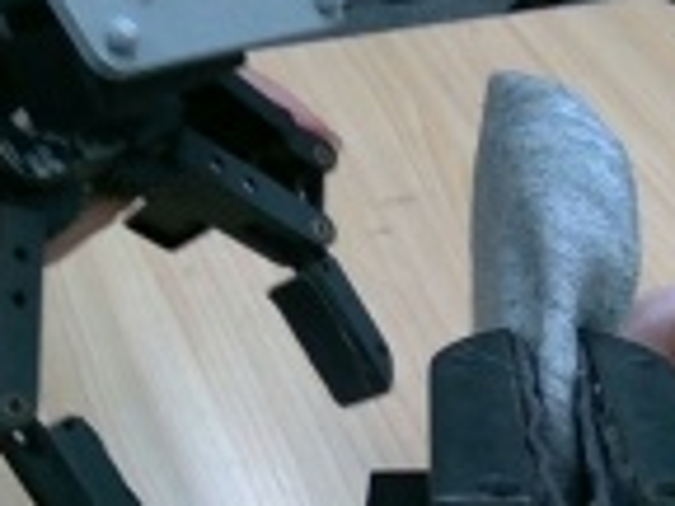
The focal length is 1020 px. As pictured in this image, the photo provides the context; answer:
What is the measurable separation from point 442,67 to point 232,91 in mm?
389

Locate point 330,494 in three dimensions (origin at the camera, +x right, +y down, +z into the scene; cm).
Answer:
(-0.2, 9.9, 41.2)

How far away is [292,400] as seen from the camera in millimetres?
447

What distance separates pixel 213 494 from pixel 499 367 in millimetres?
332

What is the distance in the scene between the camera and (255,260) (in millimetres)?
508

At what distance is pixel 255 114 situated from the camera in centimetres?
27.3

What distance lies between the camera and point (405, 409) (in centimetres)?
44.6

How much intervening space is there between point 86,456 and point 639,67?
533 mm

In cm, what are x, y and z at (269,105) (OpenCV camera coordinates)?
(-1.7, -3.8, 27.5)

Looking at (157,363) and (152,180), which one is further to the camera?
(157,363)

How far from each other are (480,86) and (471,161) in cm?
7.7

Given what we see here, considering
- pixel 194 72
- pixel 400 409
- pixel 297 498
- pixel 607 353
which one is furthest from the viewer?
pixel 400 409

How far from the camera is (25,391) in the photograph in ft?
0.726

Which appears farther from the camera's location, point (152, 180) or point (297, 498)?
point (297, 498)

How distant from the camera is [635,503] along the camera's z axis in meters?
0.074

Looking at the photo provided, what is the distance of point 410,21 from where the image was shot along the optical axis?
5.504 ft

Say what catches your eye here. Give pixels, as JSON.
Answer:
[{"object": "grey cloth", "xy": [555, 222]}]

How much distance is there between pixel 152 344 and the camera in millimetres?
465
